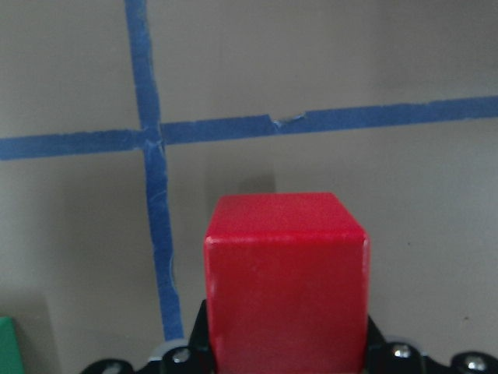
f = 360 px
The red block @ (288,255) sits 60 mm from the gripper's fingertips.
